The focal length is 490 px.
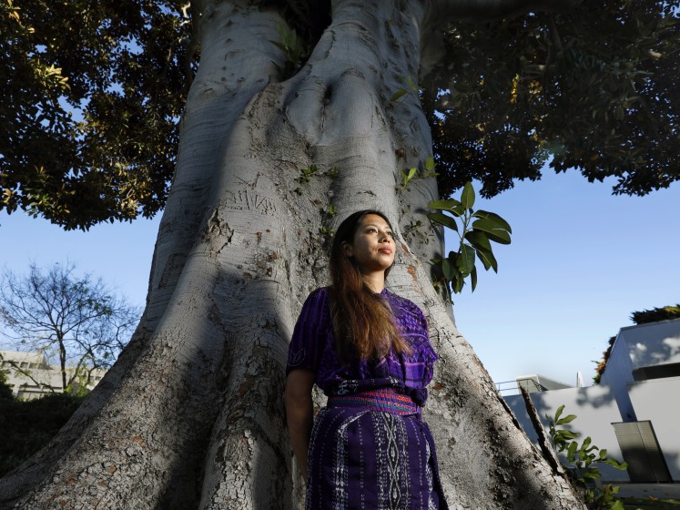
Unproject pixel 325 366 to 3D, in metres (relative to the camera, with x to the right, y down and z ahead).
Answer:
(-0.05, 0.36, 1.56)

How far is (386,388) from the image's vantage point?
1522mm

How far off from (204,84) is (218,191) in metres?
1.52

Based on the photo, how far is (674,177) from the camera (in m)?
8.14

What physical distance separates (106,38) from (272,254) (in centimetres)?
760

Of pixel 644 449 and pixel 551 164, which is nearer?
pixel 551 164

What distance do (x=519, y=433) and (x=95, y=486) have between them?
1.53 metres

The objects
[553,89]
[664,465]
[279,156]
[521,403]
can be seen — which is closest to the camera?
[279,156]

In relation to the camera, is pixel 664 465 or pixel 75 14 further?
pixel 664 465

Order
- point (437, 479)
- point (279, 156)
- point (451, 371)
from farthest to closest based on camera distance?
point (279, 156), point (451, 371), point (437, 479)

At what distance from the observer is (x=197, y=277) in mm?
2266

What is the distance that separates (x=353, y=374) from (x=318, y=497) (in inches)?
14.2

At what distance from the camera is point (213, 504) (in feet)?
4.71

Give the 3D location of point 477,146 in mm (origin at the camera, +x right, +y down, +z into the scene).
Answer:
(2702, -2141, 9649)

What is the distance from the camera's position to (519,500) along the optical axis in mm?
1807

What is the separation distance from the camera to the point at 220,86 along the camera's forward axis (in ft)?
12.3

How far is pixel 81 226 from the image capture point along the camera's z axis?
7426 millimetres

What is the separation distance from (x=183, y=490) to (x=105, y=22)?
8.84 m

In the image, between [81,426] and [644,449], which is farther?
[644,449]

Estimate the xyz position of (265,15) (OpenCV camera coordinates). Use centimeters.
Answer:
(-68, -218, 442)

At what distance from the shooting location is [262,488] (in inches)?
60.2

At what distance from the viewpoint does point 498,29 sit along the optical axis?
23.1 ft

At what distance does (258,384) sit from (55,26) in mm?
7591
